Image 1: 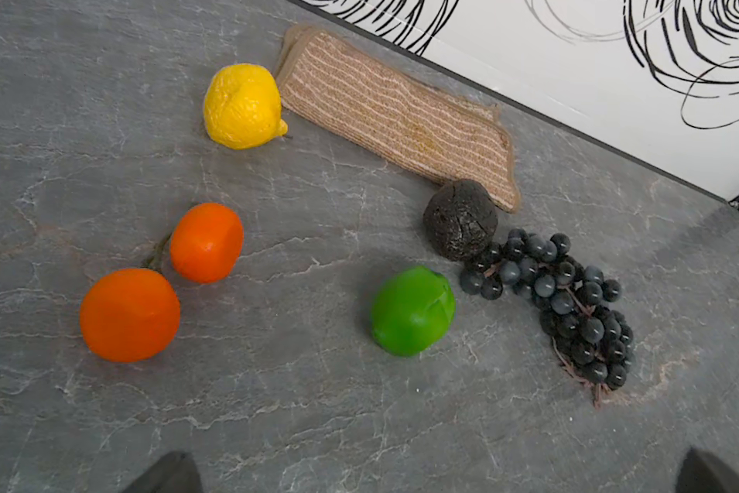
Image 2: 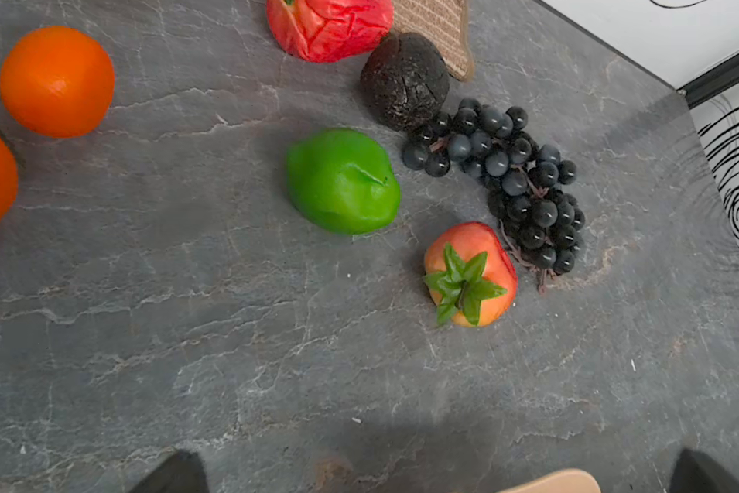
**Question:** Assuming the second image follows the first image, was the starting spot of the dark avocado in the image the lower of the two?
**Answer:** yes

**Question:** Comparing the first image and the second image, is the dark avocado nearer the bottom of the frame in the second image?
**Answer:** no

